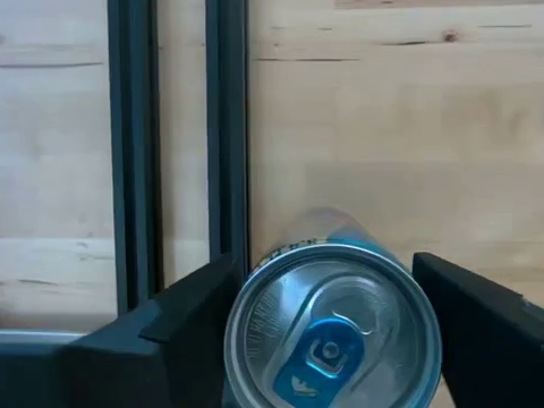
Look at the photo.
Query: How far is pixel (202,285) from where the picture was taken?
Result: 8.2 centimeters
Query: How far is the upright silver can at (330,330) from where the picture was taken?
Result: 8.0 centimeters
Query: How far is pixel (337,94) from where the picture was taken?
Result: 21.5 centimeters
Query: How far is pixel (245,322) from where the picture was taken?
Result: 8.4 centimeters
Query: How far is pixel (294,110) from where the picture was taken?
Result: 21.9 centimeters
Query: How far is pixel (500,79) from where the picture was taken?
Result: 20.2 centimeters
